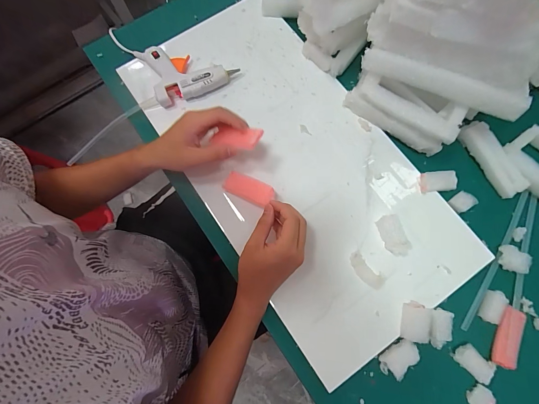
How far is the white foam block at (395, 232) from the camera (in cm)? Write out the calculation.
Edge pixels: (383, 215), (403, 256)
Physical size ≈ 6.5 cm
Size in the image = √((403 − 383)² + (256 − 215)²) = 46 px
Focal length ≈ 280 px
Depth = focal length × physical size / size in the image = 280 × 6.5 / 46 = 39.6 cm
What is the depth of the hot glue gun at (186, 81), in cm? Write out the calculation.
Edge pixels: (133, 51), (238, 71)
Physical size ≈ 17.8 cm
Size in the image = √((238 − 133)² + (71 − 51)²) = 107 px
Depth = focal length × physical size / size in the image = 280 × 17.8 / 107 = 46.6 cm
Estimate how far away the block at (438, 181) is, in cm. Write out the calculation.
Edge pixels: (419, 183), (457, 179)
Physical size ≈ 5.9 cm
Size in the image = √((457 − 419)² + (183 − 179)²) = 38 px
Depth = focal length × physical size / size in the image = 280 × 5.9 / 38 = 43.5 cm
